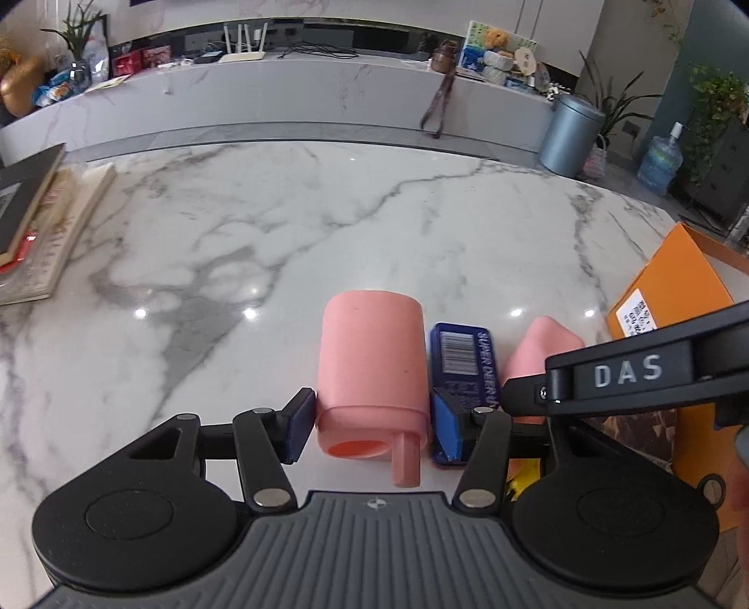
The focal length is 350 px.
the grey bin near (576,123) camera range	48.8 inches
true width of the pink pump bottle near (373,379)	1.8 inches
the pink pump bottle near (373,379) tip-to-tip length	3.0 inches
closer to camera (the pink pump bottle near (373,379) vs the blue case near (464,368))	the pink pump bottle
